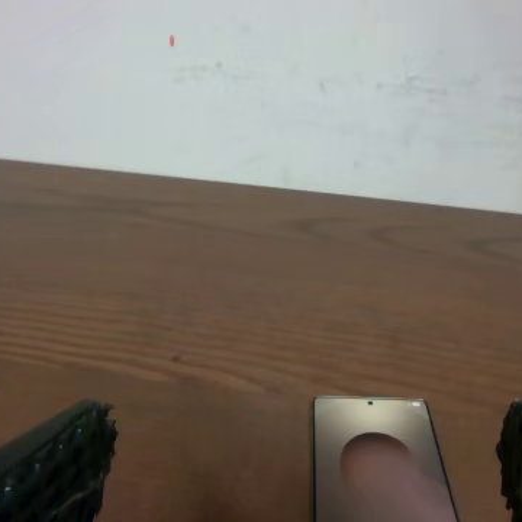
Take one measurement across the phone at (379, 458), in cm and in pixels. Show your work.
True size ≈ 7.8 cm
Edges: (313, 458), (441, 458)
Size in the image = 441 − 313 = 128 px
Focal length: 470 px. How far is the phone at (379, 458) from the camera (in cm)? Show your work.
Distance from the camera = focal length × true size / size in the image = 470 × 7.8 / 128 = 28.6 cm
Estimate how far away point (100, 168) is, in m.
0.616
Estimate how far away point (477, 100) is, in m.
0.559
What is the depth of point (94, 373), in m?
0.319
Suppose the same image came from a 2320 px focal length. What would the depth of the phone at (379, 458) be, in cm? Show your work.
Distance from the camera = focal length × true size / size in the image = 2320 × 7.8 / 128 = 141.4 cm
